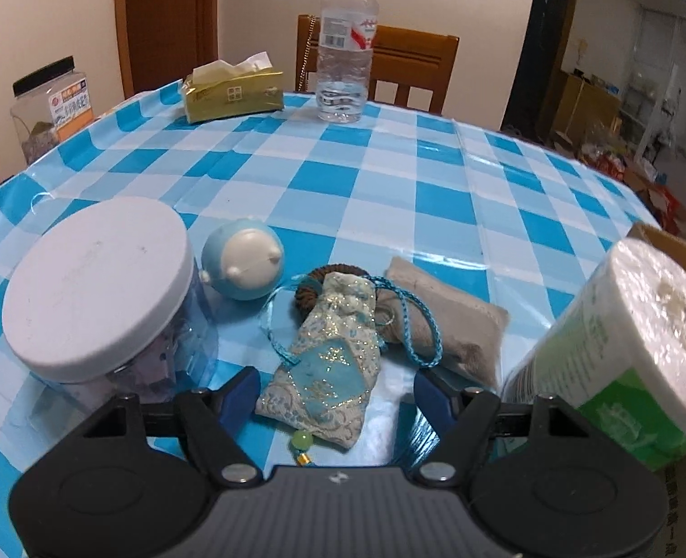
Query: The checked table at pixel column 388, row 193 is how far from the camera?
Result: about 287 mm
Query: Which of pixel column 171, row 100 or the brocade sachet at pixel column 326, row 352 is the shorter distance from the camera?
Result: the brocade sachet at pixel column 326, row 352
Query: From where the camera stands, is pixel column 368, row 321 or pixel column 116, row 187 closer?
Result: pixel column 368, row 321
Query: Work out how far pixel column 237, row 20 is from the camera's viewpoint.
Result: about 1486 mm
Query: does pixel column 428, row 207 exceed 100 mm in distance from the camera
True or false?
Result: true
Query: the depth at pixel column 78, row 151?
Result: about 307 mm
